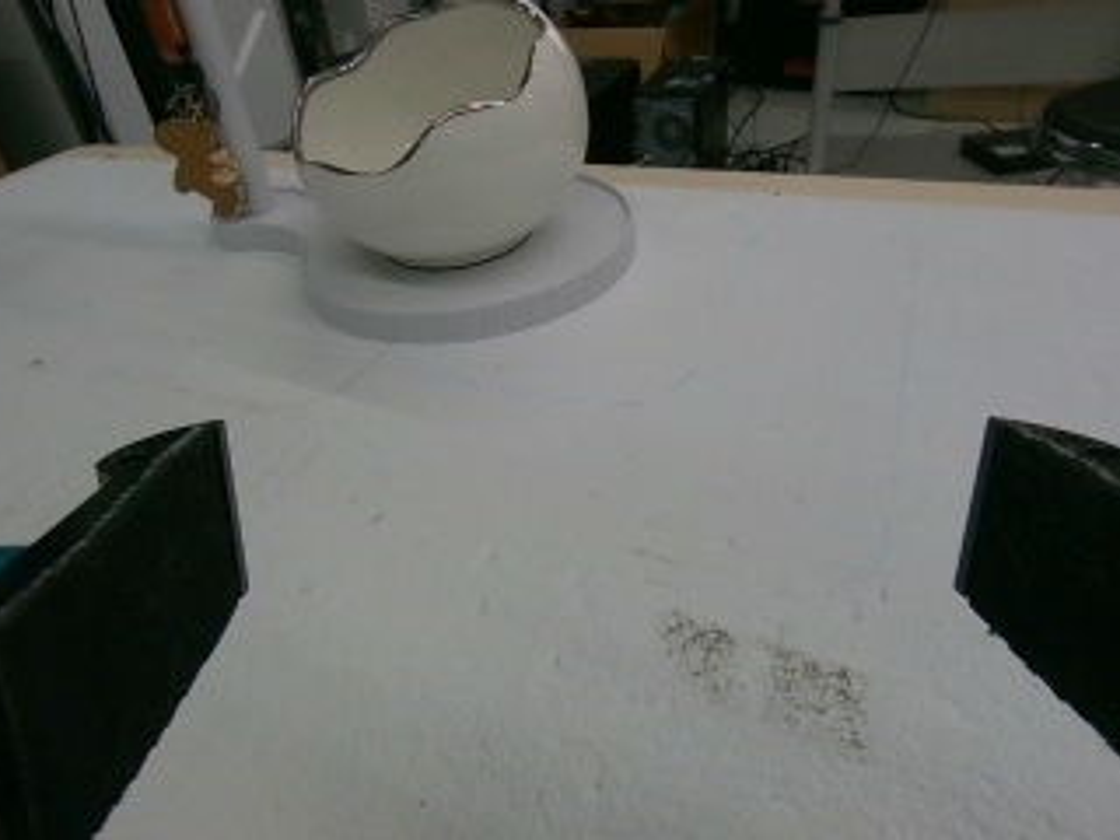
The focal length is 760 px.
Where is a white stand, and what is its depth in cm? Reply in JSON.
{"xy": [386, 302], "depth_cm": 33.4}
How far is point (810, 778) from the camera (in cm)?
16.5
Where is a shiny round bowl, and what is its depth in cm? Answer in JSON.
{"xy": [442, 127], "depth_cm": 28.7}
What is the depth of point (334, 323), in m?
0.350
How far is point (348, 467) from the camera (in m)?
0.268
